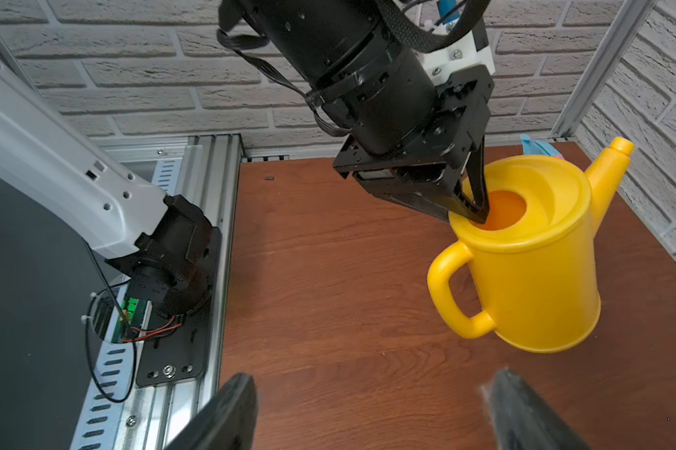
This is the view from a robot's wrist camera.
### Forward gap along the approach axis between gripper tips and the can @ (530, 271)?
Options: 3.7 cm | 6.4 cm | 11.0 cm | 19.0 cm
11.0 cm

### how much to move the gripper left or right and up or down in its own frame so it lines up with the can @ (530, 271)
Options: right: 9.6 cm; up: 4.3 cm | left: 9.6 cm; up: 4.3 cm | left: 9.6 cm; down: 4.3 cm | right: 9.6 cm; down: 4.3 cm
right: 9.6 cm; down: 4.3 cm

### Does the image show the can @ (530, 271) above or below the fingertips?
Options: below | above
above

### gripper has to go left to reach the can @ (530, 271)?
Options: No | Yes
No

